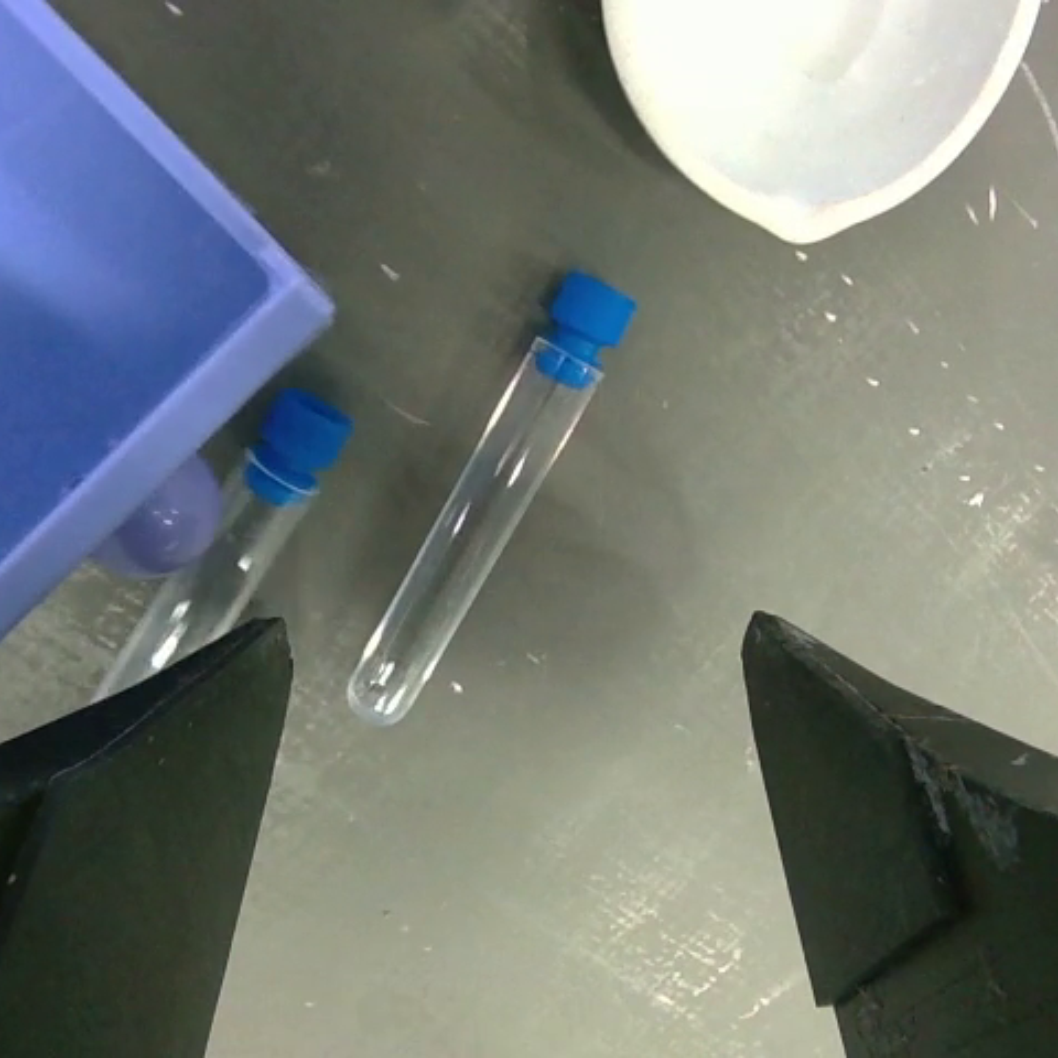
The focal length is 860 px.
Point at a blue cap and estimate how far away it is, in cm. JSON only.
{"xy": [307, 430], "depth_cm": 14.0}
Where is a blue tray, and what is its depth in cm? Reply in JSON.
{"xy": [38, 303], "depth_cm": 13.3}
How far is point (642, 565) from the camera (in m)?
0.167
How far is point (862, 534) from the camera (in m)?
0.173
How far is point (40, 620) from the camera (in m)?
0.151
